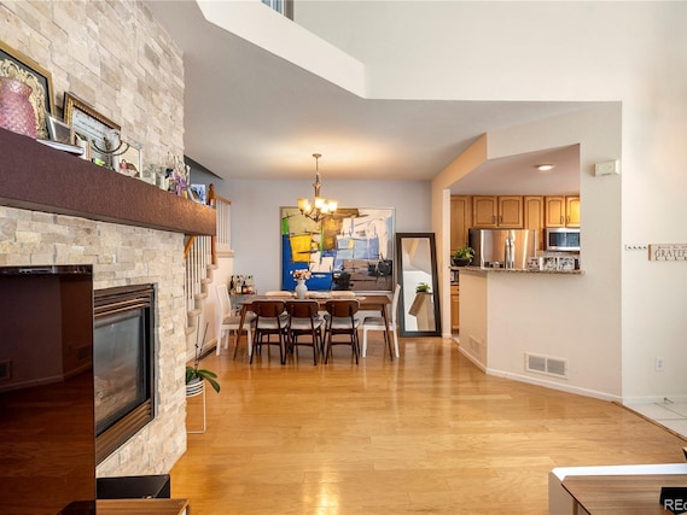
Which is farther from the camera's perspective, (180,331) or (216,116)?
(216,116)

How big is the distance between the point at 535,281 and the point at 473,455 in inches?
78.2

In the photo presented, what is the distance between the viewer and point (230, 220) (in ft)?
21.2

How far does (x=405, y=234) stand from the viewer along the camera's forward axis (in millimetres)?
6363

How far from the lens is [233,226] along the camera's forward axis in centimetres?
649

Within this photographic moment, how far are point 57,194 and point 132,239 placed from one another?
838 millimetres

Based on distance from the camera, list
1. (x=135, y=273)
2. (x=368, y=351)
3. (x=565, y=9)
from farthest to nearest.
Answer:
1. (x=368, y=351)
2. (x=565, y=9)
3. (x=135, y=273)

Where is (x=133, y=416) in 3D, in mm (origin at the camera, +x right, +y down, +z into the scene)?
(-1065, 810, 1975)

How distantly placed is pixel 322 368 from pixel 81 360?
335cm

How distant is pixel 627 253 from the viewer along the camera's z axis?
10.5 ft

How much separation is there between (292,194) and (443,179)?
250cm

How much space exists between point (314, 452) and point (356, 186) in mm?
4721

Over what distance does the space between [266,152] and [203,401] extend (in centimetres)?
311

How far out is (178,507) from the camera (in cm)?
131

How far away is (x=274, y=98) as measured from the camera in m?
3.17

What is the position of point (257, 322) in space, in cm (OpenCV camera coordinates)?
(-104, 80, 470)

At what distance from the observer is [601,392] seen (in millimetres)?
3323

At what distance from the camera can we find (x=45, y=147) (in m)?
1.08

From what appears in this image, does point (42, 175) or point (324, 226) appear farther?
point (324, 226)

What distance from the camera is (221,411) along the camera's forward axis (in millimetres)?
3161

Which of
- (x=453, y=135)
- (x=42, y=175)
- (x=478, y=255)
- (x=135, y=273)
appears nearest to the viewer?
(x=42, y=175)

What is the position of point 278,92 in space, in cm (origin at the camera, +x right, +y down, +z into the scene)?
(-51, -131, 305)

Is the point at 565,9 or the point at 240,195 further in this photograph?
the point at 240,195
